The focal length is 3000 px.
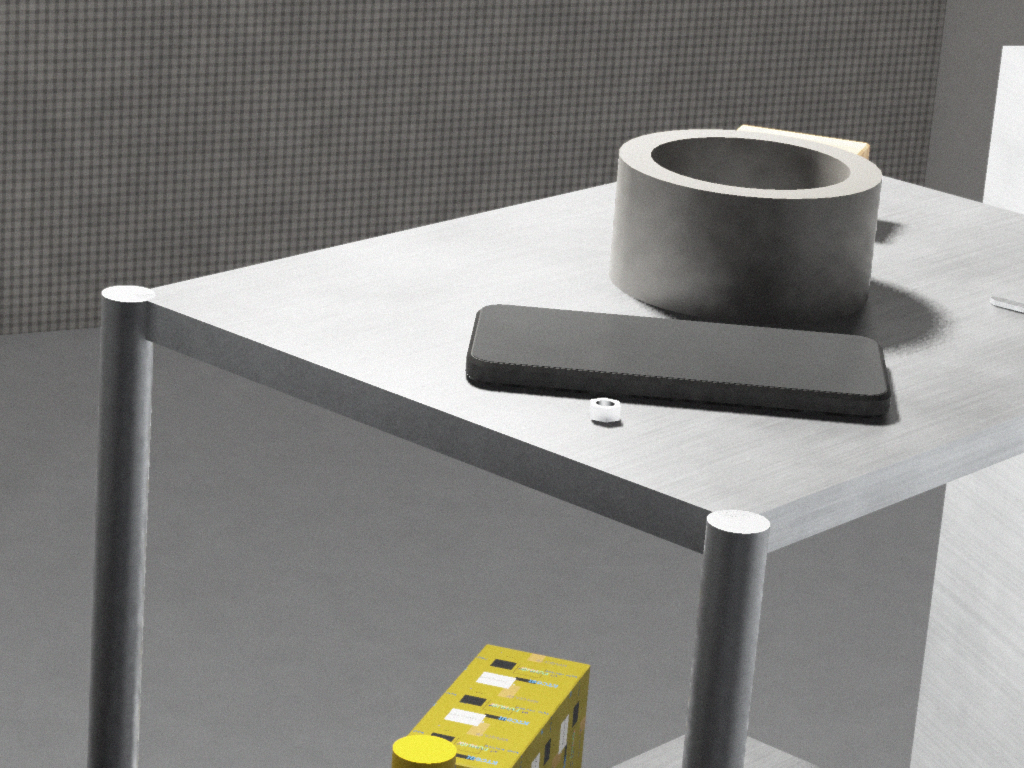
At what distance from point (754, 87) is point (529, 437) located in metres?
4.625

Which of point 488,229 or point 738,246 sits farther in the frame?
point 488,229

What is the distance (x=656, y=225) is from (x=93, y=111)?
3940mm

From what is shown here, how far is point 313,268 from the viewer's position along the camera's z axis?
1132 millimetres

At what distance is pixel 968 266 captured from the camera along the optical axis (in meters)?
1.201

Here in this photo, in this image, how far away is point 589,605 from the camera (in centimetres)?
410.8

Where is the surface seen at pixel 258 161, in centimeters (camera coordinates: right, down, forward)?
(-43.3, -38.0, 512.7)

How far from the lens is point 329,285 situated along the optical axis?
1113 millimetres

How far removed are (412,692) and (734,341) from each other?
9.118 ft

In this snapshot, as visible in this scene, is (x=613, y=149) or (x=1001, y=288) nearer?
(x=1001, y=288)

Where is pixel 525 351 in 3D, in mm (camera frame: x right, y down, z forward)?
(5, -11, 1029)

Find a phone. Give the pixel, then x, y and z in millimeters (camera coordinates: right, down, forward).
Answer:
(678, 361), at (57, -8, 1031)

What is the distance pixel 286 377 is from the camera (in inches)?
40.85

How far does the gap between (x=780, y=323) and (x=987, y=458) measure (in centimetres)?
11.8

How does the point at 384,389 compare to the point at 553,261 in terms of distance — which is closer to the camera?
the point at 384,389

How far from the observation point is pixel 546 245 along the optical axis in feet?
3.885

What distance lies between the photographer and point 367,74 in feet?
16.957

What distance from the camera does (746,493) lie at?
0.938 metres
